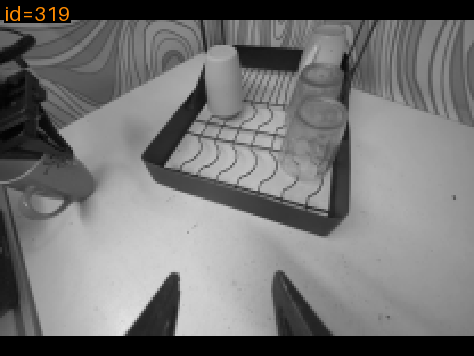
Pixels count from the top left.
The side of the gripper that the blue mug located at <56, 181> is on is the left.
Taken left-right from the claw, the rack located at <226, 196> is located 0.007 m right.
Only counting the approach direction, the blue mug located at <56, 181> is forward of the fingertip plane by 0.178 m.
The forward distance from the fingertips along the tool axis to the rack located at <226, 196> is 0.151 m.
